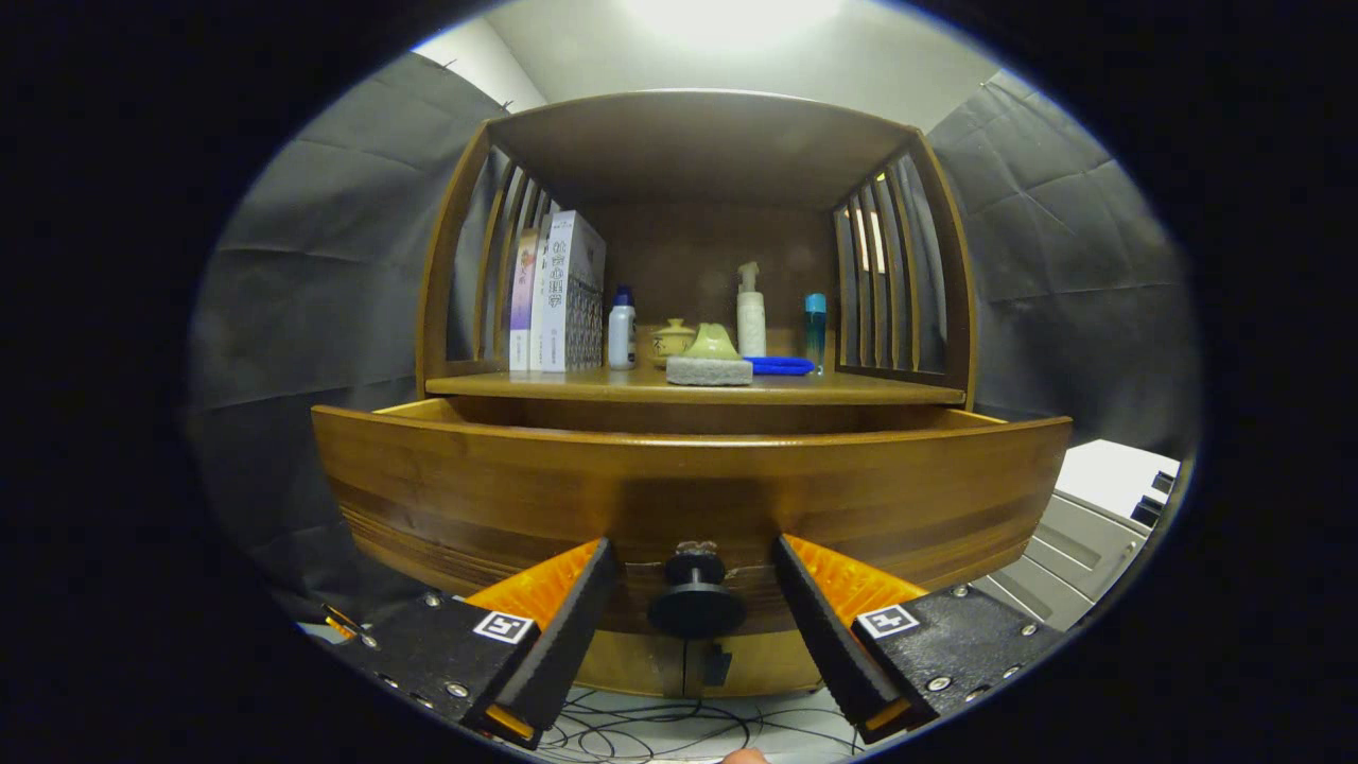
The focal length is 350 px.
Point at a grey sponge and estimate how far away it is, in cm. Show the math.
Location: (709, 372)
Opposite edges: (666, 369), (753, 375)
Apparent span = sqrt((753 - 666)^2 + (375 - 369)^2) = 87 px
Actual span ≈ 7.2 cm
Distance = focal length * actual span / apparent span = 350 * 7.2 / 87 = 29.0 cm
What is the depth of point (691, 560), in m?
0.135
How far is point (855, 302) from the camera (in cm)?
51.3
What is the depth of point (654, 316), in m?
0.598
